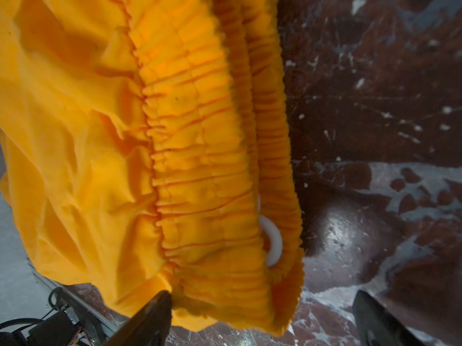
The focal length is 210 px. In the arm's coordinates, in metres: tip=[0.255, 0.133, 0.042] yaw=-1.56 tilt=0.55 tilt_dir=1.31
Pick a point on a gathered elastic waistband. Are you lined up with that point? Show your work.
Gathered elastic waistband: at (203, 158)
Where the gripper would land: (257, 299)
Error right in the picture ≈ -0.019 m
Error up in the picture ≈ 0.061 m
Picture right, in the arm's axes = (cos(yaw), sin(yaw)) = (cos(-1.56), sin(-1.56)) = (0.011, -1.000)
Picture up, in the arm's axes = (-sin(yaw), cos(yaw)) = (1.000, 0.011)
Move = error right * picture right + error up * picture up = -0.019 * (0.011, -1.000) + 0.061 * (1.000, 0.011) = (0.061, 0.020) m
Target = tip + move = (0.255, 0.133) + (0.061, 0.020) = (0.316, 0.153) m
Distance to move = sqrt(0.061^2 + 0.020^2) = 0.064 m
Lined up (within 0.02 m)? 0.064 >= 0.02, so no
